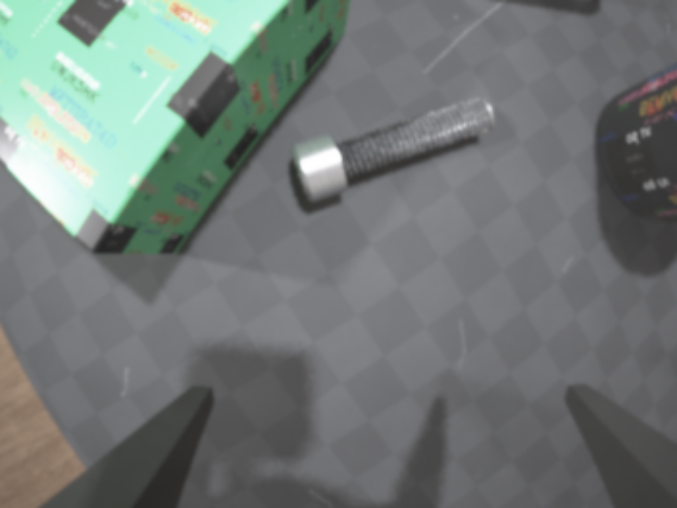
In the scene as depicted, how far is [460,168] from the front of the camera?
18.8 centimetres

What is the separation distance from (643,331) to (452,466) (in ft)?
0.418

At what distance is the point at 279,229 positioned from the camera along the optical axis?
7.18 inches

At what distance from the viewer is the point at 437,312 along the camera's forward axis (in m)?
0.188

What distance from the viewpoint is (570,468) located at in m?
0.194

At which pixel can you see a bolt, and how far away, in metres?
[383, 147], 0.167 metres

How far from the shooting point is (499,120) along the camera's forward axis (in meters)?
0.189

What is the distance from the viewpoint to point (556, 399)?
0.192 metres

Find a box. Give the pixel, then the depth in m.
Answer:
[141, 33], 0.103 m

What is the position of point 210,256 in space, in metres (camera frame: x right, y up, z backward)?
(-0.055, -0.002, -0.180)

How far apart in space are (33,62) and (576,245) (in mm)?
239

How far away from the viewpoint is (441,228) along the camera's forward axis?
0.615 feet

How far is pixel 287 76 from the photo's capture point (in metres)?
0.156

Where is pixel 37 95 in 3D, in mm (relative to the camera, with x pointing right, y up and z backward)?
(-91, 44, -100)
